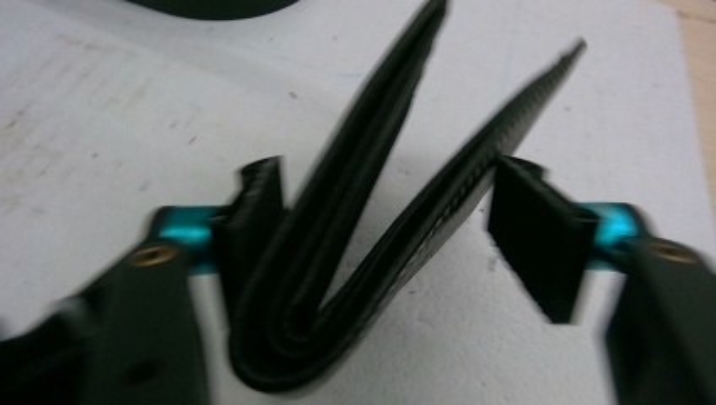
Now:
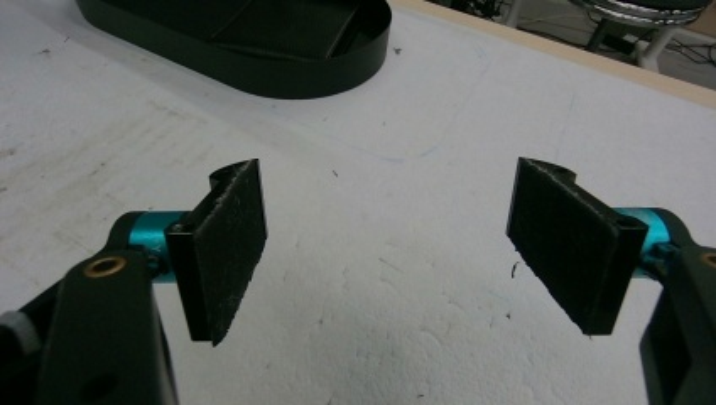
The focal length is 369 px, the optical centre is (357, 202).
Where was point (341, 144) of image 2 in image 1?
[294, 64]
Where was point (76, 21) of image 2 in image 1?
out of view
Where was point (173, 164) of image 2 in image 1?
[108, 104]
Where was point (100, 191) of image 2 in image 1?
[27, 143]
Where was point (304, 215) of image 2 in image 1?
[269, 141]
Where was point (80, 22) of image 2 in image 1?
out of view
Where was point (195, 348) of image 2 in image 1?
hidden
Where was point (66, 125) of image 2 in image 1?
out of view
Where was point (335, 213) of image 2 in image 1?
[300, 135]
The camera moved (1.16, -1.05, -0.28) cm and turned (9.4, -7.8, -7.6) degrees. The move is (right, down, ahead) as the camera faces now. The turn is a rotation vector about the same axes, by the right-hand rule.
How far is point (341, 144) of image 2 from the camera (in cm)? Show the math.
Match in image 1: (294, 64)
Lens distortion: small
Without the rotation = (294, 64) rotated by (-9.4, 7.8, 7.6) degrees = (360, 127)
Disparity in x = 360 − 341 = 19 px
Pixels from centre = 360 − 357 = 3 px
Depth = (focal length × move right − pixels from centre × move ahead) ÷ disparity = (369 × 1.16 − 3 × (-0.28)) ÷ 19 = (428.04 − (-0.84)) ÷ 19 = 428.88 ÷ 19 = 22.6 cm
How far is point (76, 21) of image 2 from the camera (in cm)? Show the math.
Match in image 1: out of view, so can't triangulate
Depth ≈ 31.1 cm
